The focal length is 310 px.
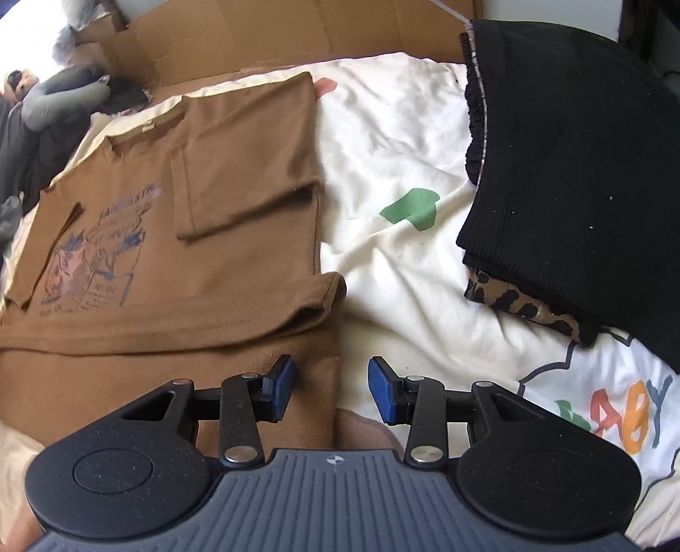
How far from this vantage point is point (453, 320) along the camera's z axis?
0.563 ft

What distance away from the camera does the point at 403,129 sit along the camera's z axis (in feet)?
0.886

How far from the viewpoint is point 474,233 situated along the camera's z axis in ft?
0.545

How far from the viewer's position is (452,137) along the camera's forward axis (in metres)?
0.253

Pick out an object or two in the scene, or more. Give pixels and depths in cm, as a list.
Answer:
- cardboard [264,33]: 40.7 cm

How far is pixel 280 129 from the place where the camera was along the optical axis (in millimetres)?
297

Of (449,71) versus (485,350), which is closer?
(485,350)

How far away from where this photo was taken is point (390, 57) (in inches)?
12.96

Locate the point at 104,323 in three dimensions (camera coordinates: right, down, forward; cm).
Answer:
(-21.0, 3.1, 22.7)

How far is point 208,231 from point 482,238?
0.681 ft

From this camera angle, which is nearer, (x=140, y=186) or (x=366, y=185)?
(x=366, y=185)

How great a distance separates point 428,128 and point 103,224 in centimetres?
38.2

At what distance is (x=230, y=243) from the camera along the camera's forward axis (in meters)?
0.237

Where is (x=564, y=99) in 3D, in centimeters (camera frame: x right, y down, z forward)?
(14.1, -11.7, 13.1)

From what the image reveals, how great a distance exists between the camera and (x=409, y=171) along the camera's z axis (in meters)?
0.234

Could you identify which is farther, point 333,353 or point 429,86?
point 429,86

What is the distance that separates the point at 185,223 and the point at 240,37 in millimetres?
440

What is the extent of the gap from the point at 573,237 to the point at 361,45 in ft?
1.393
